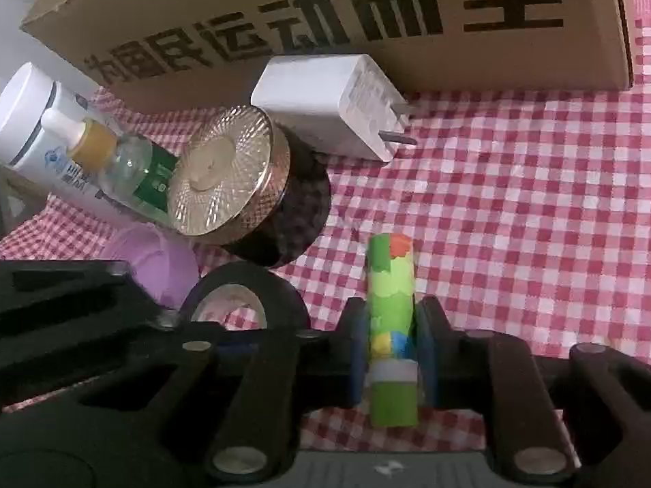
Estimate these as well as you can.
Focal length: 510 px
Q1. If a plate must go to the right of both the small dropper bottle at column 131, row 167 and the black tape roll in the image, which one must it go beside, the small dropper bottle at column 131, row 167 or the black tape roll?
[A] the small dropper bottle
[B] the black tape roll
A1. B

Q2. If this photo were rotated 180 degrees, which side of the black tape roll would the white jar be on: right or left?
[A] right
[B] left
A2. A

Q3. If this image had been mistakenly mirrored left-to-right, on which side of the white charger would the white jar appear, right or left?
[A] left
[B] right
A3. B

Q4. Sorting the white charger and the small dropper bottle at column 131, row 167 by pixel x in descending order, which comes first, the small dropper bottle at column 131, row 167 or the white charger?
[A] the white charger
[B] the small dropper bottle
A4. A

